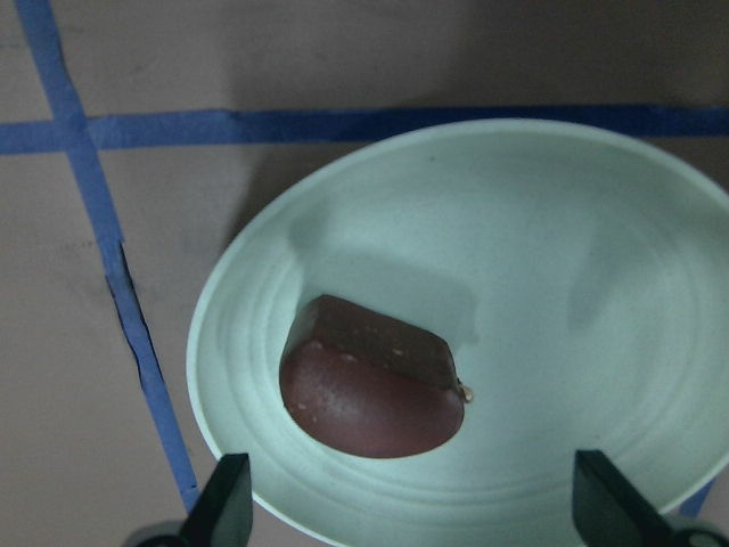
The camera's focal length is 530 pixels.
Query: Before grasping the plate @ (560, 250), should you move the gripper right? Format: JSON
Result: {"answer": true}
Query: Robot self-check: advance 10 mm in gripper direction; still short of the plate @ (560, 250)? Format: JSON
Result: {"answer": true}
